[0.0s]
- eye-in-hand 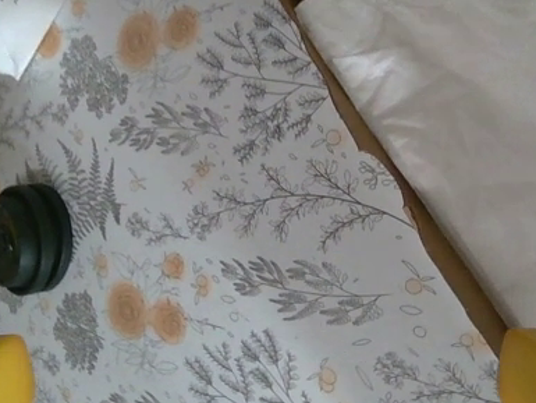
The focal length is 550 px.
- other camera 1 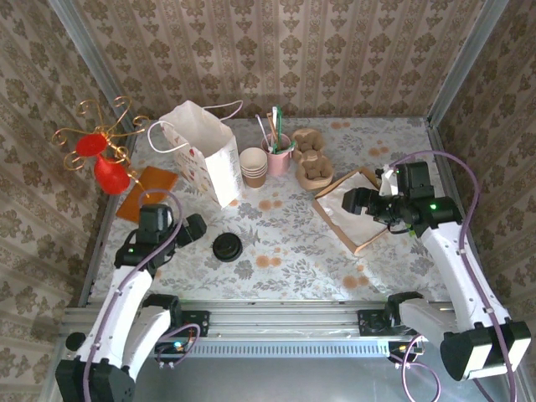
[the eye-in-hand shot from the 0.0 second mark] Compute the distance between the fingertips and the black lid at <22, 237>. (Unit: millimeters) 366 mm
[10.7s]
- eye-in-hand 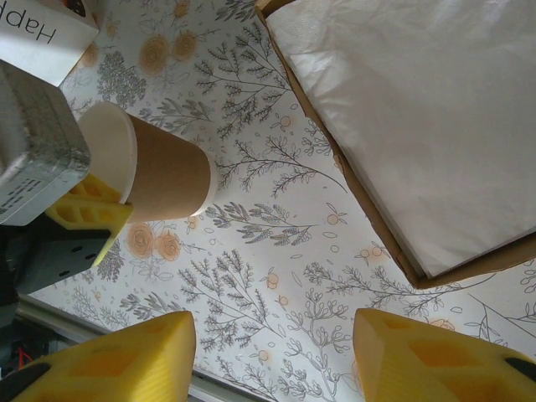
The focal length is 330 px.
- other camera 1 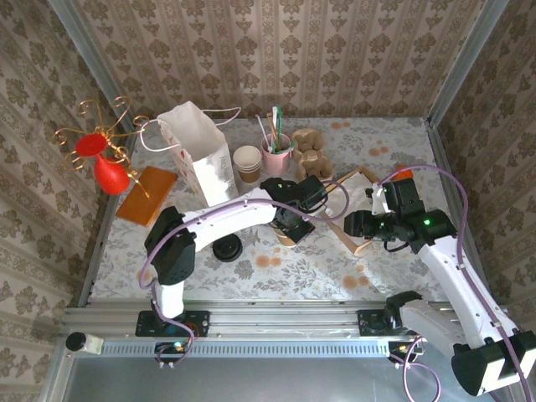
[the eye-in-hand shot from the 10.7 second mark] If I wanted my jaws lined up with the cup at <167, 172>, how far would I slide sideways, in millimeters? 71 mm to the left
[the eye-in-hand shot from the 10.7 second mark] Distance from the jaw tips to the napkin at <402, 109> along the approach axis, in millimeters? 136 mm
